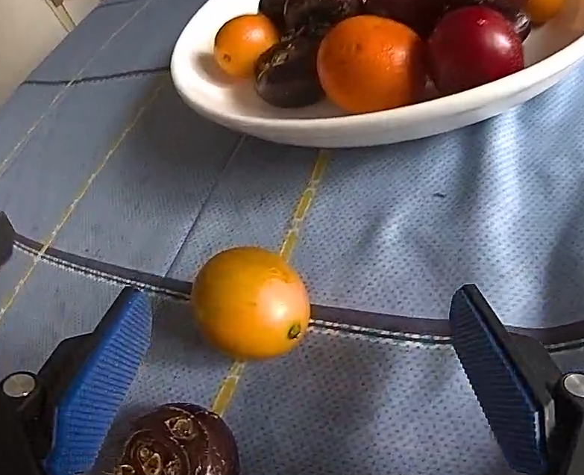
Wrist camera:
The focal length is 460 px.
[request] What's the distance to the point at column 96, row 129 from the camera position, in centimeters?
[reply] approx. 31.0 cm
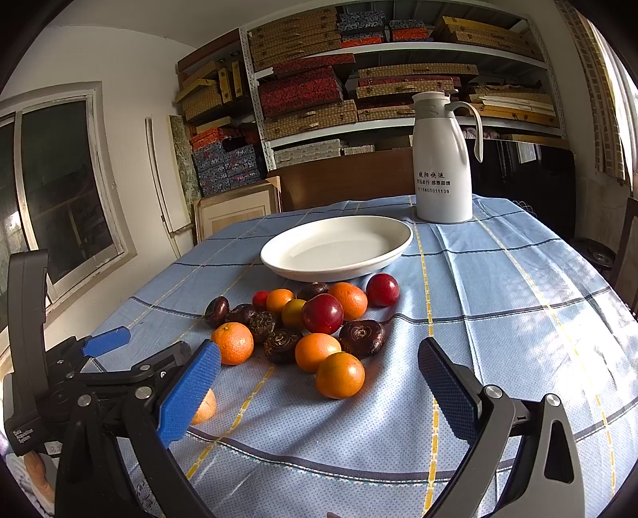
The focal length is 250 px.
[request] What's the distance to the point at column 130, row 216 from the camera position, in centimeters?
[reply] approx. 107.5 cm
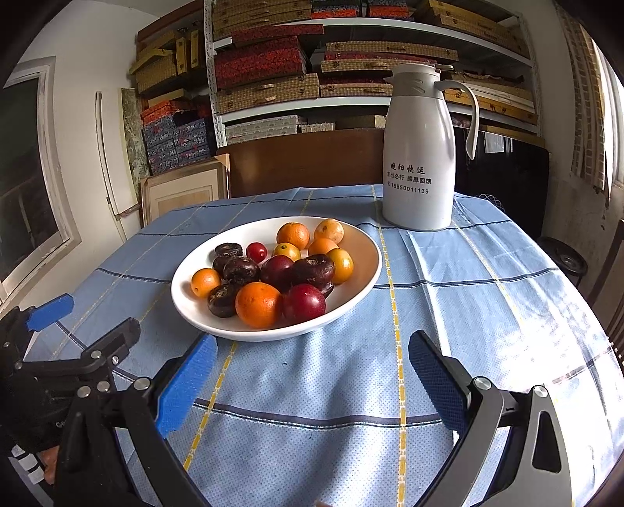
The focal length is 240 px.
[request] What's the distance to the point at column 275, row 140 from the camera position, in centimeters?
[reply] approx. 107.8 cm
